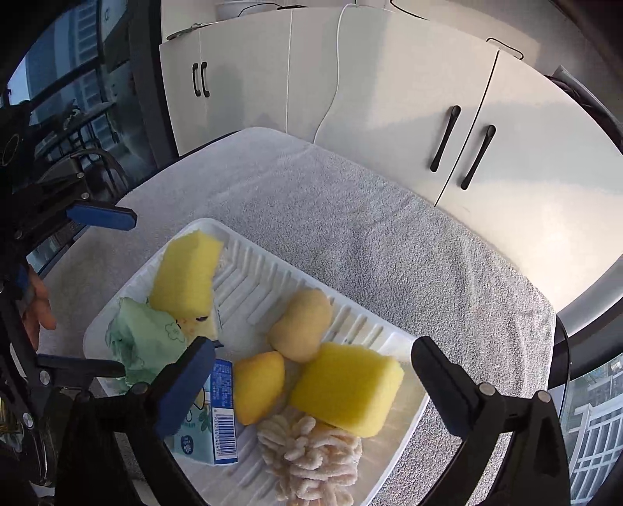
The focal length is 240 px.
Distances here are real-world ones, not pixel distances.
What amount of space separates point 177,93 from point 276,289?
0.974m

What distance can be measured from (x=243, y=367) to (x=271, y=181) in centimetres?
26.0

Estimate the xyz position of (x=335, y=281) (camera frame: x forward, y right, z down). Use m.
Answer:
(0.236, 0.022, 0.011)

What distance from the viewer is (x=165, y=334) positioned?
0.115m

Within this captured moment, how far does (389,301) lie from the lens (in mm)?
228

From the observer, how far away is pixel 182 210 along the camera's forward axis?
0.280m

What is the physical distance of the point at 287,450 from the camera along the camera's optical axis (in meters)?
0.113

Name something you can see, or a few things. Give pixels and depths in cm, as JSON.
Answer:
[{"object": "yellow sponge", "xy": [347, 389], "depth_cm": 13.4}]

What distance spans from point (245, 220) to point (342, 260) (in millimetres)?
124

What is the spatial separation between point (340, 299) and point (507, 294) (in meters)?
0.247

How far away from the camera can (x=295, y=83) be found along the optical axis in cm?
39.3

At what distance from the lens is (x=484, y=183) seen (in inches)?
11.96

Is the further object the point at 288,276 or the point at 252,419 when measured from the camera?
the point at 288,276

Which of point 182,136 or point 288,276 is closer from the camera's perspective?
point 288,276

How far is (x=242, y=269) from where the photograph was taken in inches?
9.11

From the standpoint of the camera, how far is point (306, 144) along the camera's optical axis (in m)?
0.395

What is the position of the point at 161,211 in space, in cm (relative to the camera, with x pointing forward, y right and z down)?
(27.9, -21.1, -8.3)

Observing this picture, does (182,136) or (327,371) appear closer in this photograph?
(327,371)
